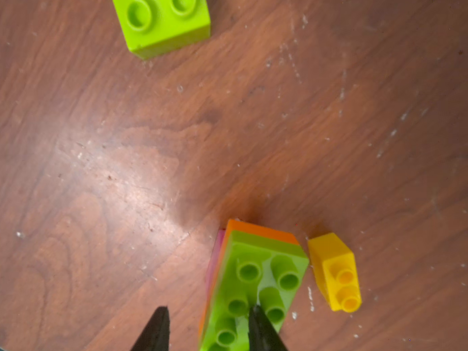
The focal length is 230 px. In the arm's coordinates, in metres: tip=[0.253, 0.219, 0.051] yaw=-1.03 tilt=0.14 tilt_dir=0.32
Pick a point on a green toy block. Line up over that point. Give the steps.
Green toy block: at (255, 272)
Going straight down, the gripper lands at: (212, 315)
Offset right in the picture ≈ 0.017 m
Offset up in the picture ≈ 0.019 m
Picture right, in the arm's axes = (cos(yaw), sin(yaw)) = (cos(-1.03), sin(-1.03)) = (0.515, -0.857)
Picture up, in the arm's axes = (-sin(yaw), cos(yaw)) = (0.857, 0.515)
Move = offset right × picture right + offset up × picture up = 0.017 × (0.515, -0.857) + 0.019 × (0.857, 0.515) = (0.025, -0.005) m
Target = tip + move = (0.253, 0.219) + (0.025, -0.005) = (0.278, 0.214) m
Distance to move = √(0.025² + (-0.005)²) = 0.025 m
Lined up to begin with (within 0.02 m)? 0.025 ≥ 0.02, so no
